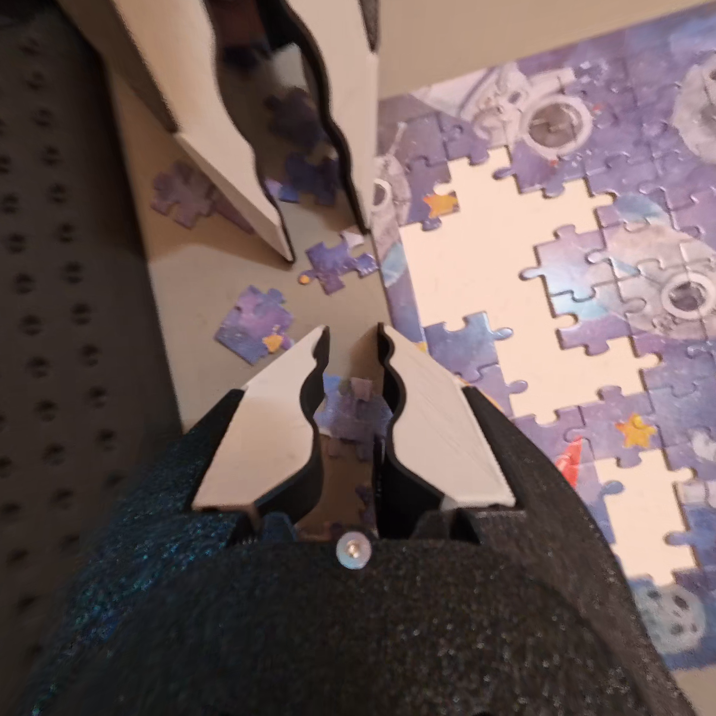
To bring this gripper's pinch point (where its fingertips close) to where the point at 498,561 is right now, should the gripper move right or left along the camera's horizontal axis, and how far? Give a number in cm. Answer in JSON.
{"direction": "right", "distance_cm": 2.4}

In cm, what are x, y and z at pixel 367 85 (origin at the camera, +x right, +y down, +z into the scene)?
(0.4, -10.5, 11.6)

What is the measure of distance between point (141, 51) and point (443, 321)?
0.148 meters

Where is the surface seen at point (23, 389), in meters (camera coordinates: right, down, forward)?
(-0.162, 0.015, 0.146)

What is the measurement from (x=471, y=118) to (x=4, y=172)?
9.56 inches

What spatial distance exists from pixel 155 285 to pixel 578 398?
0.231 m

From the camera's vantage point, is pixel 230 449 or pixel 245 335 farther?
pixel 245 335

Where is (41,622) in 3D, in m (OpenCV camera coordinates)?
(-0.145, 0.121, 0.137)

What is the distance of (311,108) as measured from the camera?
0.166 m

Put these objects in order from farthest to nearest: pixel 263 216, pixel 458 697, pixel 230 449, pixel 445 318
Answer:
pixel 445 318 → pixel 263 216 → pixel 230 449 → pixel 458 697

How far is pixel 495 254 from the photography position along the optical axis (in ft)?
0.502

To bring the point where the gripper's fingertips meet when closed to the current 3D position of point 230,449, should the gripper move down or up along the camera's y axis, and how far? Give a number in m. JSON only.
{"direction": "down", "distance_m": 0.038}

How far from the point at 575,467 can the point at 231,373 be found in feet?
0.588

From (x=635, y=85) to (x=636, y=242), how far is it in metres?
0.080

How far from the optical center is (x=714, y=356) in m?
0.140

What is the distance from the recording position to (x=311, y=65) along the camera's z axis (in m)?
0.118

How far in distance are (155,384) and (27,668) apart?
135mm

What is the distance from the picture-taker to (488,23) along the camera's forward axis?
15.8 centimetres

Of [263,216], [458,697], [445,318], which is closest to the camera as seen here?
[458,697]

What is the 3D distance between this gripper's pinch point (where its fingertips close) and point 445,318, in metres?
0.046

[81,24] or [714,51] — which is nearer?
[81,24]

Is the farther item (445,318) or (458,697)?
(445,318)

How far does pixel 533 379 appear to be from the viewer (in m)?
0.148

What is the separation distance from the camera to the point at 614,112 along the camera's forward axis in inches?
5.89

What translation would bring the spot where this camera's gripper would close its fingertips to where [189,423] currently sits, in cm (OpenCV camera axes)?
(-9.1, 5.1, 1.1)

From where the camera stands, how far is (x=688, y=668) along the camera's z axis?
0.444 ft

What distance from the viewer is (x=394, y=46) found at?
6.40 inches
